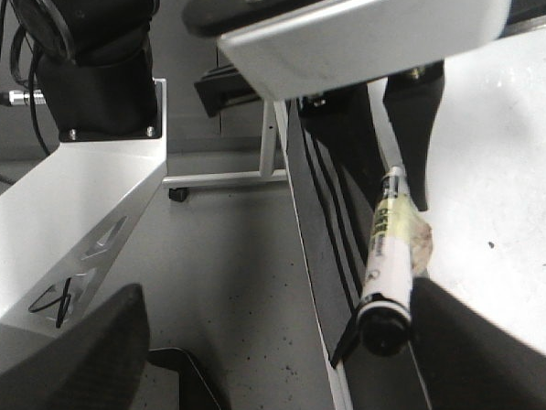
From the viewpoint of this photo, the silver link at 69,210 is 0.423m away.
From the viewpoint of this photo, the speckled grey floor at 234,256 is 1.188m away.
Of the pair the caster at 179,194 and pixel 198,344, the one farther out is the caster at 179,194.
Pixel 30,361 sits 0.079m from the camera.
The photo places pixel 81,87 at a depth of 0.371m.
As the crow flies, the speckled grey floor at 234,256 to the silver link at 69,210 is 0.781m.
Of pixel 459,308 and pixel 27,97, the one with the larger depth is pixel 27,97.
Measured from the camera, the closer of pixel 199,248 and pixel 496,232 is pixel 496,232.
